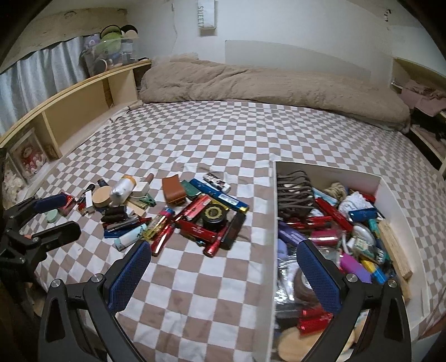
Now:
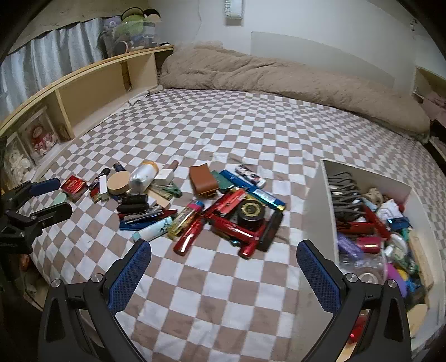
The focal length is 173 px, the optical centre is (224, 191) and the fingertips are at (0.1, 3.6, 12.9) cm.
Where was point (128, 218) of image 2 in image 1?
[110, 227]
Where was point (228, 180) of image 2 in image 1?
[196, 187]
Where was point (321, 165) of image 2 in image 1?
[274, 166]
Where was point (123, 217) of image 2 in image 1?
[107, 227]
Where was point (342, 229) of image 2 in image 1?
[297, 224]
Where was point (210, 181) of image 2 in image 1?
[178, 190]
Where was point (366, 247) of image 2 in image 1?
[320, 241]
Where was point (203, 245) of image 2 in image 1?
[173, 246]
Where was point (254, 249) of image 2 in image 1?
[218, 248]
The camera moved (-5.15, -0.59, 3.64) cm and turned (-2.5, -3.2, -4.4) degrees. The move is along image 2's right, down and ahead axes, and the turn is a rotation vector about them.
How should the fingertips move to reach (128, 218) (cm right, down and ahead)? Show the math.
Match in image 1: (110, 227)
Lens distortion: too large to triangulate
Estimated depth: about 28.7 cm
Right of the camera: about -18.2 cm
Down from the camera: about 5.0 cm
From the fingertips = (right, down, depth) - fingertips = (-18.2, 5.0, 28.7) - (0.1, 3.6, 12.9) = (-18.3, 1.4, 15.8) cm
Between the fingers? no
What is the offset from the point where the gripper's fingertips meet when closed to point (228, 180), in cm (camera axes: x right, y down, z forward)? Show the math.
Match in image 1: (196, 187)
Lens distortion: small
Without the rotation = (196, 187) rotated by (2.5, 3.2, 4.4) degrees = (206, 178)
Shift in x = 206 - 228 = -22 px
Pixels from centre = 206 - 224 = -18 px
Depth = (focal length * move right - pixels from centre * move ahead) / shift = (173 * (-5.15) - (-18) * 3.64) / (-22) = (-890.95 - (-65.52)) / (-22) = -825.43 / (-22) = 37.5 cm
Right of the camera: about 0.9 cm
Down from the camera: about -2.6 cm
From the fingertips = (right, down, depth) - fingertips = (0.9, -2.6, 37.5) - (0.1, 3.6, 12.9) = (0.8, -6.2, 24.6) cm
Between the fingers? no
